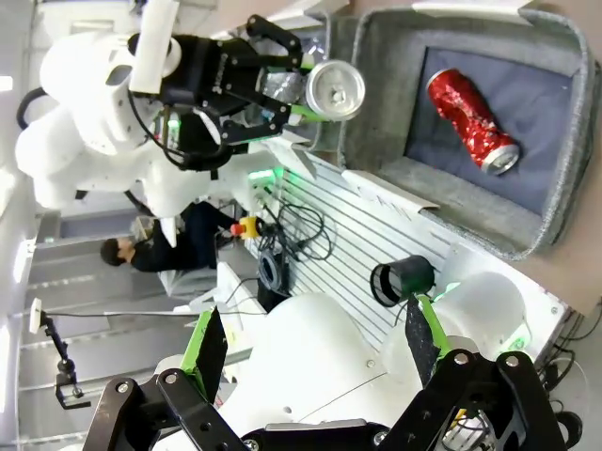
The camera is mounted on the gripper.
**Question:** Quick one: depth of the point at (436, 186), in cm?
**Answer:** 38.2

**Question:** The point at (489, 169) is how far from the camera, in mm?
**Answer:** 315

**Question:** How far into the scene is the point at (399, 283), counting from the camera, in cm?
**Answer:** 56.2

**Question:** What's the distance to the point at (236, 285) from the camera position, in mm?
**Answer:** 1103

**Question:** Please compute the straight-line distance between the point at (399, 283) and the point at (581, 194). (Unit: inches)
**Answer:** 13.5

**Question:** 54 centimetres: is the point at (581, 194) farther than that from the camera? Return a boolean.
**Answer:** false

